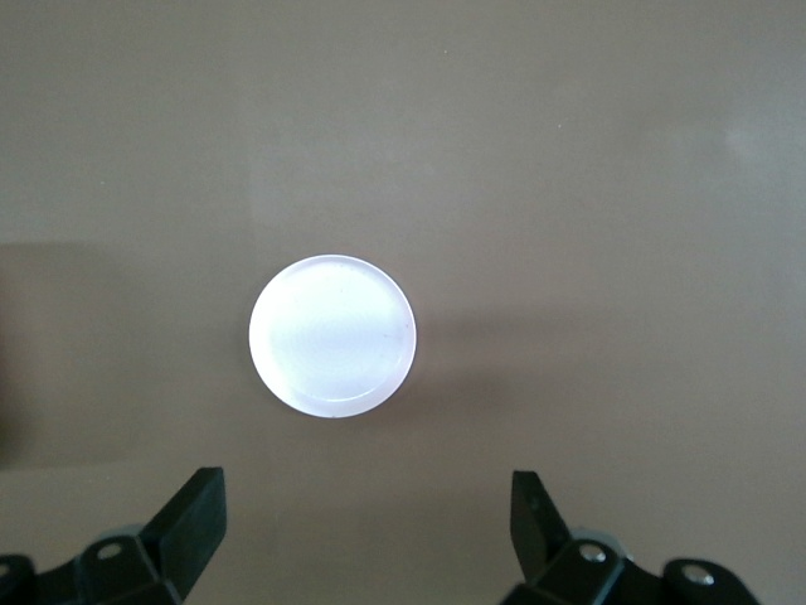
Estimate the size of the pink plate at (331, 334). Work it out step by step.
Actual size: about 18.6 cm
Edges: (248, 336), (416, 336)
Size in the image = 416 - 248 = 168 px
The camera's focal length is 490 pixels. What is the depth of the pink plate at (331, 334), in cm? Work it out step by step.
Distance from the camera = focal length * actual size / size in the image = 490 * 18.6 / 168 = 54.2 cm
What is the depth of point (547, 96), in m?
0.538
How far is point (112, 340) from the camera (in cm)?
55.0
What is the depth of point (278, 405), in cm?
56.9
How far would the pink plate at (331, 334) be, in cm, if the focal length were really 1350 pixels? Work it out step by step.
Distance from the camera = focal length * actual size / size in the image = 1350 * 18.6 / 168 = 149.5 cm
